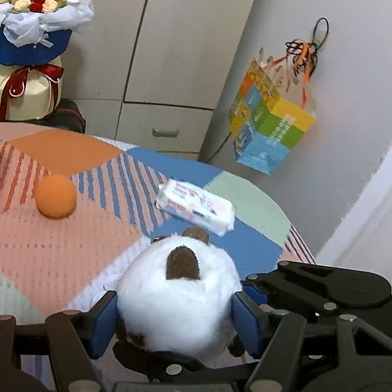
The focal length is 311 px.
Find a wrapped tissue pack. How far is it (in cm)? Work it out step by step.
Location: (197, 206)
Edges: (159, 189), (234, 223)
Apparent span = sqrt((234 - 159)^2 + (223 - 189)^2) = 82 px
Physical span ≈ 8.7 cm
Depth = focal length * physical span / apparent span = 311 * 8.7 / 82 = 33.0 cm
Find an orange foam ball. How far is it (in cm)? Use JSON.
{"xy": [55, 196], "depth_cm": 26.6}
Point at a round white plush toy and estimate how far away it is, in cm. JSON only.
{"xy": [178, 297], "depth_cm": 13.9}
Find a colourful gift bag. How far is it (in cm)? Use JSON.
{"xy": [274, 136], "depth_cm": 65.7}
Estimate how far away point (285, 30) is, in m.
0.72
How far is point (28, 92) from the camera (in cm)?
59.2
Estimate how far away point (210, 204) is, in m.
0.33
